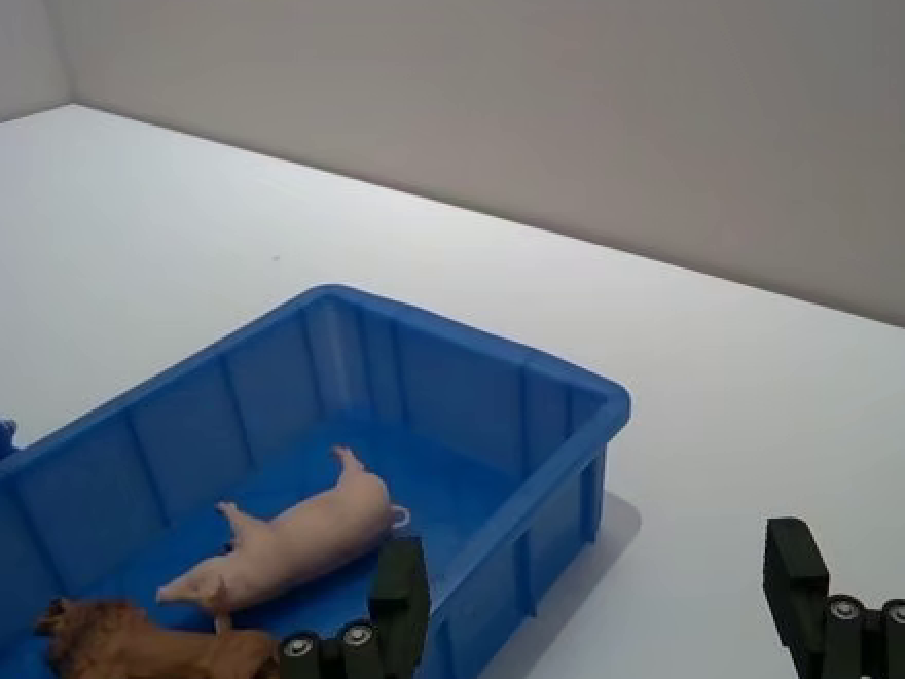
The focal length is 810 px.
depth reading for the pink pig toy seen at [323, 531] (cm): 32.6
